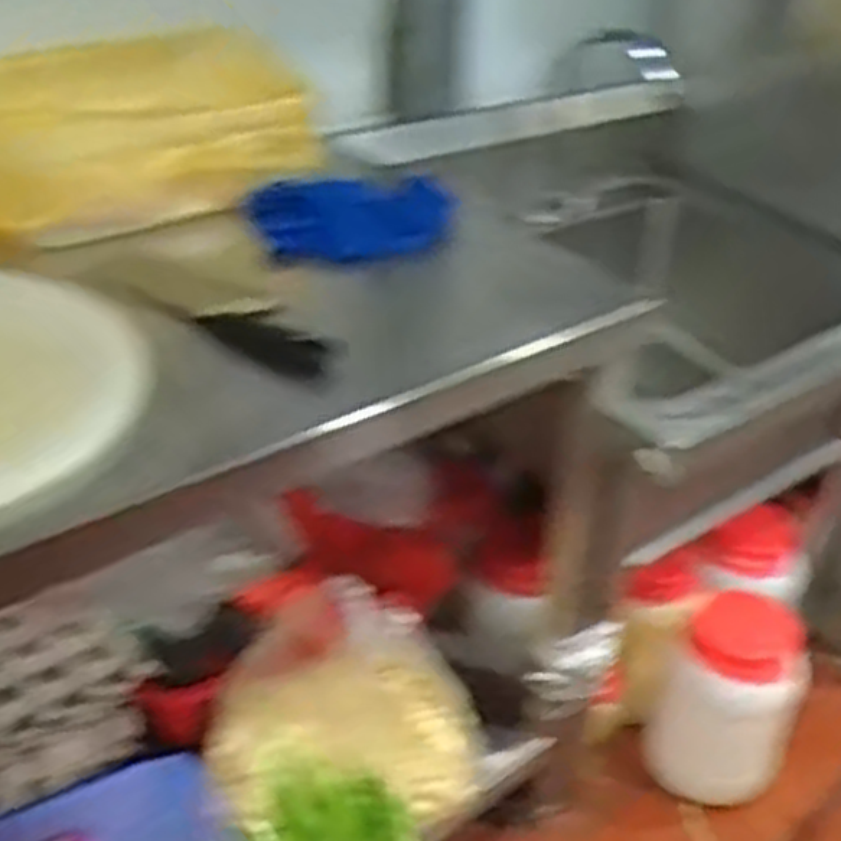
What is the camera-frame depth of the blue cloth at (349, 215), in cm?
120.9
